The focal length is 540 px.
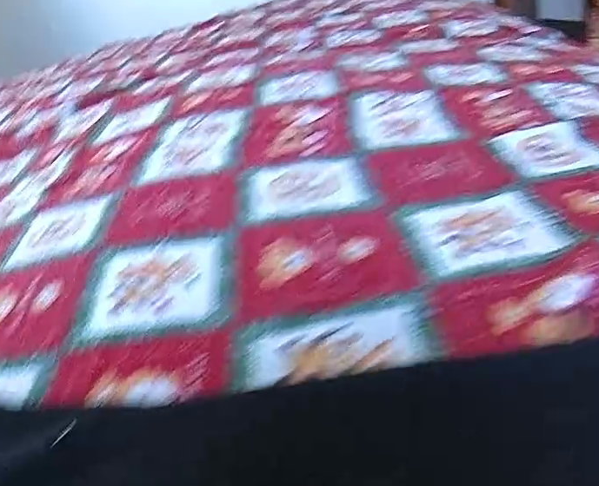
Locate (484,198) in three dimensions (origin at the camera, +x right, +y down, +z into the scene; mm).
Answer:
(118, -33, 331)

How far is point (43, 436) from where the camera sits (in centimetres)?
19.3

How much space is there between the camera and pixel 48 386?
0.798 ft

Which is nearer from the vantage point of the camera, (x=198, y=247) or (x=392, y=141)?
(x=198, y=247)

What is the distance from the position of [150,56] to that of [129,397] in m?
0.938

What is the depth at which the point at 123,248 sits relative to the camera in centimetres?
34.7

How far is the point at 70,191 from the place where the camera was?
46.8cm

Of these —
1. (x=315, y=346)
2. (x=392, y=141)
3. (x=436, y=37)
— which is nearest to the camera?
(x=315, y=346)

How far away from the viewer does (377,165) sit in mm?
402

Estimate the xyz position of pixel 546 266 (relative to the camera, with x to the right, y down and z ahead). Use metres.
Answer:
(0.123, 0.007, 0.249)

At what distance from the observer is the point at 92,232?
37.7cm

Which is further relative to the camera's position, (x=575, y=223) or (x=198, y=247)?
(x=198, y=247)

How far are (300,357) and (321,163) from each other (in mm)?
218

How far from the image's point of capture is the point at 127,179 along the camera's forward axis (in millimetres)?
458

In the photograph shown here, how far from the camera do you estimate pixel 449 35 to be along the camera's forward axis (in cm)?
77.4

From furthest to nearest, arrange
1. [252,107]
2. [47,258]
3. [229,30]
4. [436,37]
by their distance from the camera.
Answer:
[229,30]
[436,37]
[252,107]
[47,258]

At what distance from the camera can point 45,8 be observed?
2.100 m

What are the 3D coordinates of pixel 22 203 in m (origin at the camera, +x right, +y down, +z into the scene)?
(-0.274, -0.052, 0.487)

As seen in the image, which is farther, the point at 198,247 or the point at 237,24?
the point at 237,24

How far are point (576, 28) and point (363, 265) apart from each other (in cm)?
447.0

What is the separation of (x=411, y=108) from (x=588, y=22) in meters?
4.285

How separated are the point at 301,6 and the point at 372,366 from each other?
1252 mm

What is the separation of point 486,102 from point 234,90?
285 millimetres
